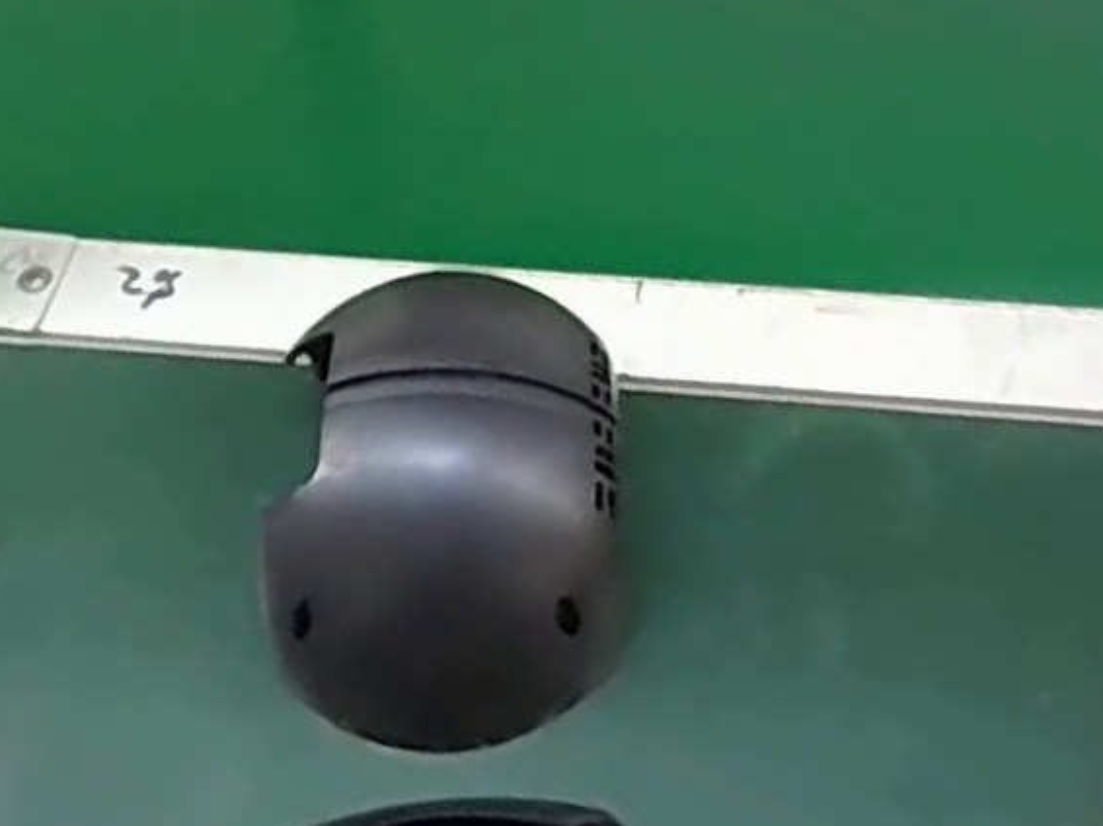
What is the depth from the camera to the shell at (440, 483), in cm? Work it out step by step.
Edge pixels: (440, 270), (440, 754)
True size parallel to the image plane ≈ 12.6 cm
Apparent size = 754 − 270 = 484 px
Focal length ≈ 1340 px
Depth = focal length × true size / apparent size = 1340 × 12.6 / 484 = 34.9 cm
